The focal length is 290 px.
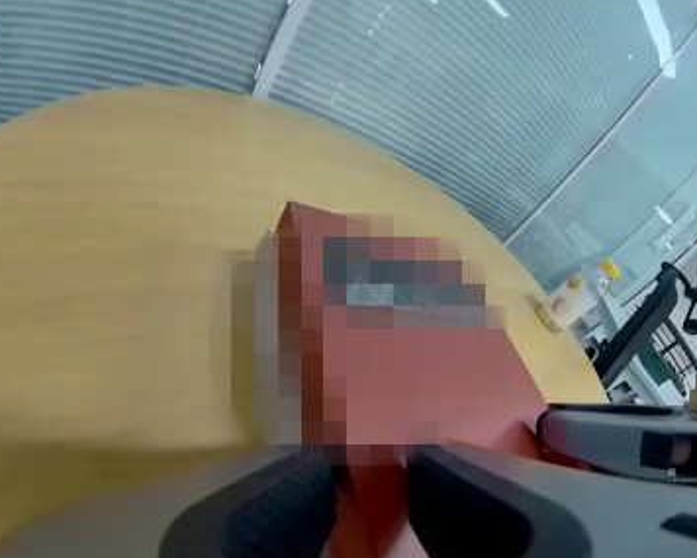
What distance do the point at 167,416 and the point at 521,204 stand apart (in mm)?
1276

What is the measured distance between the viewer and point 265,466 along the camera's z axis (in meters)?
0.080

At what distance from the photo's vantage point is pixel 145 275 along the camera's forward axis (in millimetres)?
188

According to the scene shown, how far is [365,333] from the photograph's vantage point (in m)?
0.138

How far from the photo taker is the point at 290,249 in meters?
0.161

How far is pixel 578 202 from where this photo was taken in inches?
43.75

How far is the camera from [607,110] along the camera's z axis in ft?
2.525

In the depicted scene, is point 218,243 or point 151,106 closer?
point 218,243

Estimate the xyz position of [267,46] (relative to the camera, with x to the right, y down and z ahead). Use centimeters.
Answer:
(-17.9, -49.0, 53.3)

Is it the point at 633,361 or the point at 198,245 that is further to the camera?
the point at 633,361

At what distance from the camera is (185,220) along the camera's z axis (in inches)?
9.53

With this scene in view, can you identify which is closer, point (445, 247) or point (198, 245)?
point (198, 245)

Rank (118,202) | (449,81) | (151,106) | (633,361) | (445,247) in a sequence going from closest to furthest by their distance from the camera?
1. (118,202)
2. (151,106)
3. (445,247)
4. (449,81)
5. (633,361)

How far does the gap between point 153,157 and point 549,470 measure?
38.9cm

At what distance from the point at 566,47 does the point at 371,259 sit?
1.001 meters

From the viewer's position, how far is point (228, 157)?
34.9 cm

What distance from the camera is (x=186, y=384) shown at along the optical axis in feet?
0.507

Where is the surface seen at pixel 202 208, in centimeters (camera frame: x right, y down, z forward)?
(-13.7, -6.7, 26.4)

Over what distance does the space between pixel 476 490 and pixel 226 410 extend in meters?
0.140

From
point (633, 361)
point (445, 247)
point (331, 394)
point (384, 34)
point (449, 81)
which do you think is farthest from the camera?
point (633, 361)

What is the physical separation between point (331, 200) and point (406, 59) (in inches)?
19.52

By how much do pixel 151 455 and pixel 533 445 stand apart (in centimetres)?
20.9

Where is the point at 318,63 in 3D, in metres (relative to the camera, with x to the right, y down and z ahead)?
(-0.075, -0.482, 0.587)
